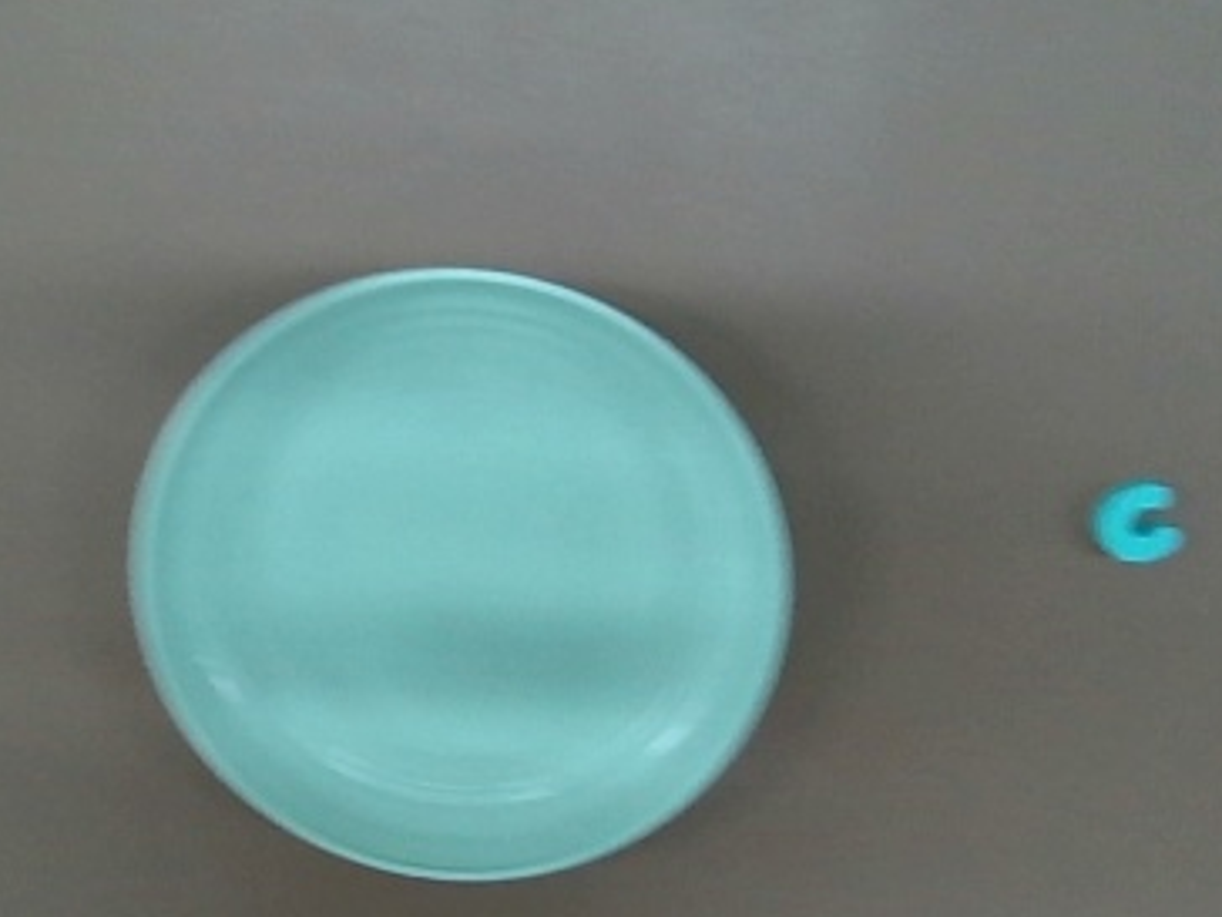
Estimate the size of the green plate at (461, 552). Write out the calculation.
Real size ~ 19.9 cm
Edge pixels: (132, 574), (790, 574)
Apparent size = 790 - 132 = 658 px
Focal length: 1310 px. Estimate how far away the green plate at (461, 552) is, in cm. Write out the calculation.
Depth = focal length * real size / apparent size = 1310 * 19.9 / 658 = 39.6 cm
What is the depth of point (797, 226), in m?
0.378
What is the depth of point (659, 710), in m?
0.423
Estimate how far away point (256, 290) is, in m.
0.395
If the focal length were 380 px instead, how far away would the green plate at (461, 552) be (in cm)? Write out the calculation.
Depth = focal length * real size / apparent size = 380 * 19.9 / 658 = 11.5 cm
